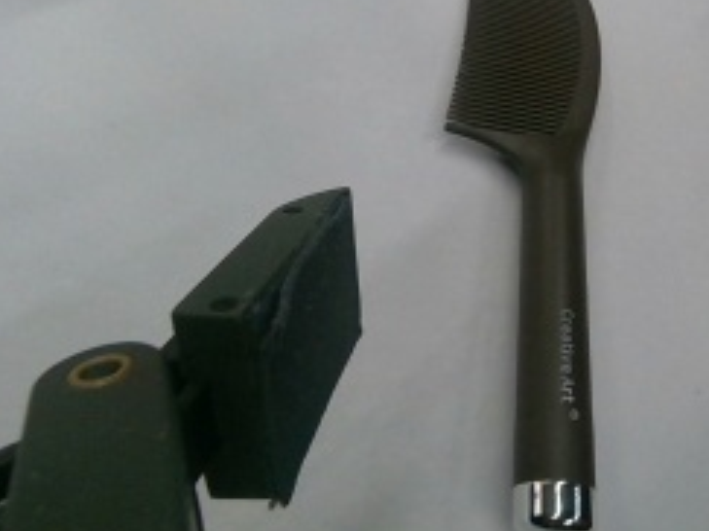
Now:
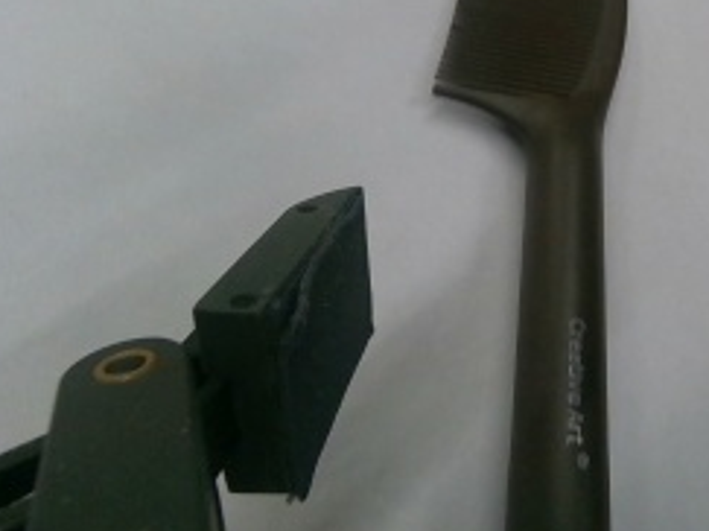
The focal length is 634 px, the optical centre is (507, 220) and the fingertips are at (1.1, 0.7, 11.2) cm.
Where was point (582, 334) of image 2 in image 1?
[571, 320]
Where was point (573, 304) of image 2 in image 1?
[564, 298]
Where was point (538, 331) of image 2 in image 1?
[535, 319]
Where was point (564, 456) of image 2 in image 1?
[559, 411]
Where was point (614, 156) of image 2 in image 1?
[591, 183]
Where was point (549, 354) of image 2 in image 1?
[545, 337]
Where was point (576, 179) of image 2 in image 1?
[563, 202]
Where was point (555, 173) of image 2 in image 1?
[546, 198]
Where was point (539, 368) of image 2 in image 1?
[537, 347]
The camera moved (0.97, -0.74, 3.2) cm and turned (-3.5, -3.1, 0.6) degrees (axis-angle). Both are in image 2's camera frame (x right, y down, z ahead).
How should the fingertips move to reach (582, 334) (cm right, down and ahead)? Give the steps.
In image 1: (571, 320)
Lens distortion: small
Without the rotation = (571, 320) rotated by (3.5, 3.1, -0.6) degrees = (606, 280)
Parallax in y = 280 - 334 = -54 px
Pixels from centre = 280 - 220 = 60 px
Depth = (focal length * move down - pixels from centre * move ahead) / parallax = (634 * (-0.74) - 60 * 3.2) / (-54) = (-469.16 - 192) / (-54) = -661.16 / (-54) = 12.2 cm
Right of the camera = (x - centre x) * depth / focal length = (582 - 507) * 12.2 / 634 = 1.4 cm
Down from the camera = (y - centre y) * depth / focal length = (334 - 220) * 12.2 / 634 = 2.2 cm
From the fingertips = (right, down, depth) - fingertips = (1.4, 2.2, 12.2) - (1.1, 0.7, 11.2) = (0.3, 1.5, 1.0) cm
Between the fingers? maybe
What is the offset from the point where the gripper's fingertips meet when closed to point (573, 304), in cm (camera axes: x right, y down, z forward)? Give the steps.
In image 1: (564, 298)
Lens distortion: small
Without the rotation = (564, 298) rotated by (3.5, 3.1, -0.6) degrees = (599, 259)
Parallax in y = 259 - 304 = -45 px
Pixels from centre = 259 - 220 = 39 px
Depth = (focal length * move down - pixels from centre * move ahead) / parallax = (634 * (-0.74) - 39 * 3.2) / (-45) = (-469.16 - 124.8) / (-45) = -593.96 / (-45) = 13.2 cm
Right of the camera = (x - centre x) * depth / focal length = (573 - 507) * 13.2 / 634 = 1.4 cm
Down from the camera = (y - centre y) * depth / focal length = (304 - 220) * 13.2 / 634 = 1.7 cm
From the fingertips = (right, down, depth) - fingertips = (1.4, 1.7, 13.2) - (1.1, 0.7, 11.2) = (0.3, 1.0, 2.0) cm
Between the fingers? no
